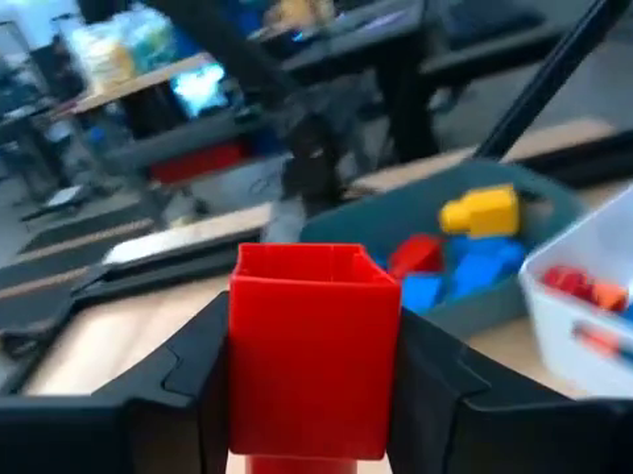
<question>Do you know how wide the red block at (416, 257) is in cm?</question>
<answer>4.7 centimetres</answer>
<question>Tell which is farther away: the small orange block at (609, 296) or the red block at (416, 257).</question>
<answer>The red block</answer>
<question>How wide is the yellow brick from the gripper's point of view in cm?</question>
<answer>4.2 centimetres</answer>
